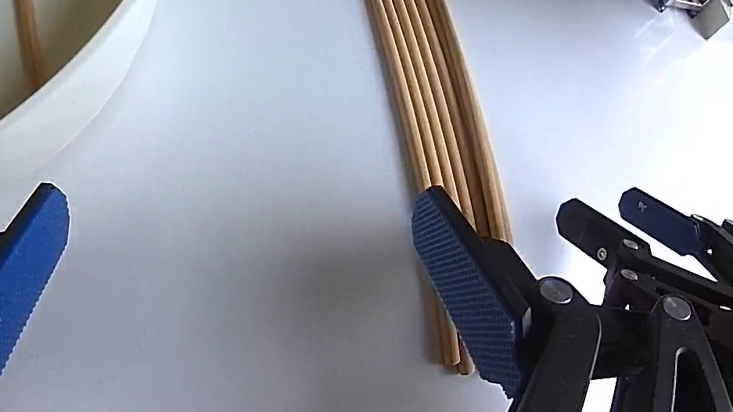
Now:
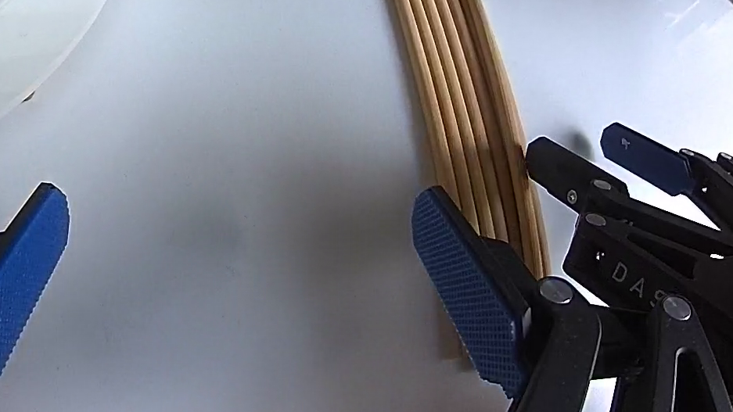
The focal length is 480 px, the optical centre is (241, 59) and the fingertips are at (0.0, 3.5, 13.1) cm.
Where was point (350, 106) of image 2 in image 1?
[344, 157]
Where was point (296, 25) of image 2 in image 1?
[299, 84]
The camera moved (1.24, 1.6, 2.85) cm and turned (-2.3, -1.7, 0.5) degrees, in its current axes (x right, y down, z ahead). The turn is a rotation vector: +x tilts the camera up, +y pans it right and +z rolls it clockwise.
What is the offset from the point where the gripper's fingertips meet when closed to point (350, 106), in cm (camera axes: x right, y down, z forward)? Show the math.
In image 1: (344, 157)
Lens distortion: too large to triangulate
Depth ≈ 19.5 cm
Right of the camera ≈ 4.6 cm
Down from the camera ≈ 1.9 cm
From the fingertips = (right, down, depth) - fingertips = (4.6, 1.9, 19.5) - (0.0, 3.5, 13.1) = (4.6, -1.6, 6.4) cm
Would the fingertips close on that exact spot? no
